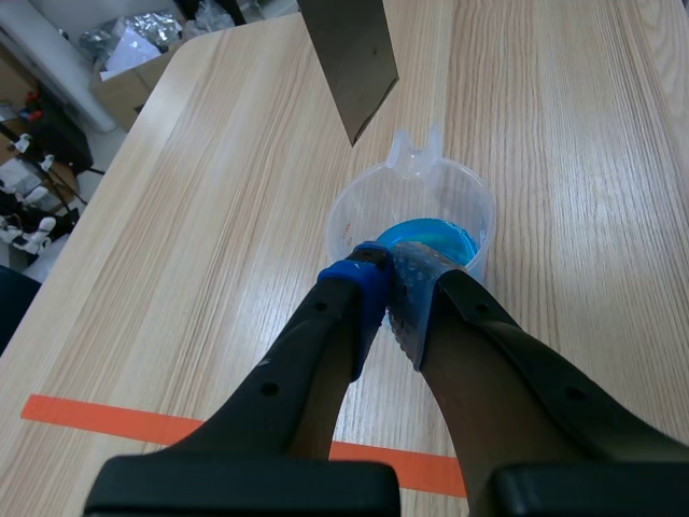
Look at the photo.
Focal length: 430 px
Checking: how far is the spot at (489,400) from my camera right now? Give it in mm. Tell me briefly. Answer: Somewhere near 81 mm.
If I drew a straight line from the spot at (662,344) to the spot at (592,245), how long would it be? Give it in mm. Answer in a sentence. Answer: It comes to 75 mm.
How much distance separates the camera from the spot at (592,245)? Give it in mm. Tell me briefly. Answer: Roughly 285 mm.
Find the depth of the spot at (662,344). Give it in mm. Answer in a sentence. Answer: It's 243 mm away.
distance from the spot at (282,129) to the spot at (489,400)? Give it in mm. Answer in a sentence. Answer: That's roughly 418 mm.
So how far away from us is the spot at (579,303) in this picture? Give it in mm. Tell me briefly. Answer: Estimated at 269 mm.
